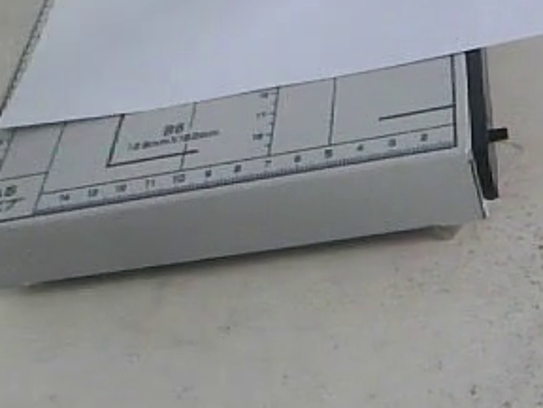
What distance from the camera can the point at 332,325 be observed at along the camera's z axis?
0.288 m

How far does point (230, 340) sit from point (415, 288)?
0.062 metres

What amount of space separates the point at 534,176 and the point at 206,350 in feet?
0.397

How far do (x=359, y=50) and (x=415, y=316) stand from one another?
9.4 cm

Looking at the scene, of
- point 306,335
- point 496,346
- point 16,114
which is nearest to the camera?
point 496,346

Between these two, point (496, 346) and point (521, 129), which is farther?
point (521, 129)

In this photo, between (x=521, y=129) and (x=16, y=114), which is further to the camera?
(x=16, y=114)

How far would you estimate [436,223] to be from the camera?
0.956 ft

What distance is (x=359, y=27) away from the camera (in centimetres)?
32.4

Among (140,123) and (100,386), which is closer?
(100,386)

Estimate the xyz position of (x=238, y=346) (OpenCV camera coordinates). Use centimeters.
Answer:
(-1.0, 4.5, 29.7)

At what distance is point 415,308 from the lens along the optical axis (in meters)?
0.282

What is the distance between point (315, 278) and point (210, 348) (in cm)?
4.1

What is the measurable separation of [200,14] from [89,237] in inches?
4.00

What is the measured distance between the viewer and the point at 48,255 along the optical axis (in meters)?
0.324

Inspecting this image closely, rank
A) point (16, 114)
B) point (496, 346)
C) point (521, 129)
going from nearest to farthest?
point (496, 346), point (521, 129), point (16, 114)

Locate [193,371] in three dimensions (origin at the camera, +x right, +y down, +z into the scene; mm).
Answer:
(-24, 53, 296)

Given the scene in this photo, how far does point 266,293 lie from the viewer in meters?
0.306

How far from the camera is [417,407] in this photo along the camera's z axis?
0.850ft

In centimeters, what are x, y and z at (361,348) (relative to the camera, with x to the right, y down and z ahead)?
(2.7, 4.4, 27.9)

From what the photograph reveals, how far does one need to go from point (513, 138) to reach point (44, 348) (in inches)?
6.91

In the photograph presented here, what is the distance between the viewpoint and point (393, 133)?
11.10 inches

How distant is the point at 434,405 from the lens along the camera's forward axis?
0.843 feet
